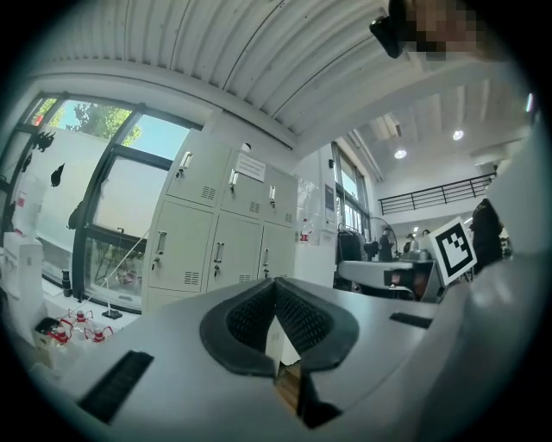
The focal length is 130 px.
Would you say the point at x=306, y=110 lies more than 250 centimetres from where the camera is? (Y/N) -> N.
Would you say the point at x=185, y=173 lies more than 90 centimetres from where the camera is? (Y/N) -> N.
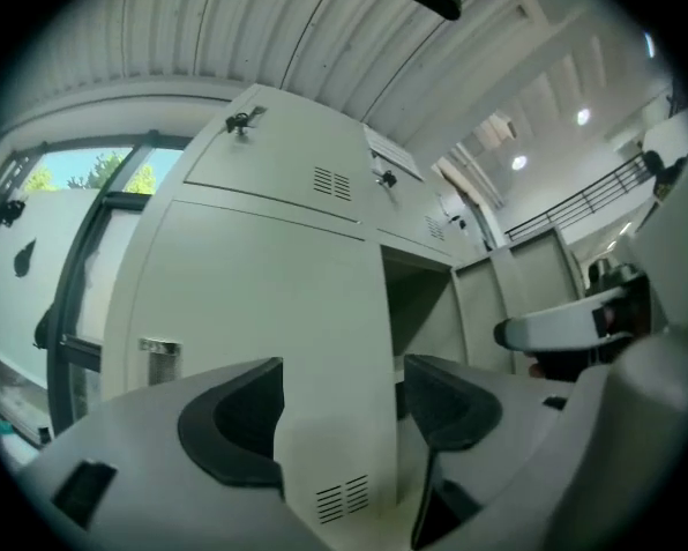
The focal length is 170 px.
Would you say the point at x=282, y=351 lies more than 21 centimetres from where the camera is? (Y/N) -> N.
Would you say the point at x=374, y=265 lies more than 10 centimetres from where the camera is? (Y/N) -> Y.
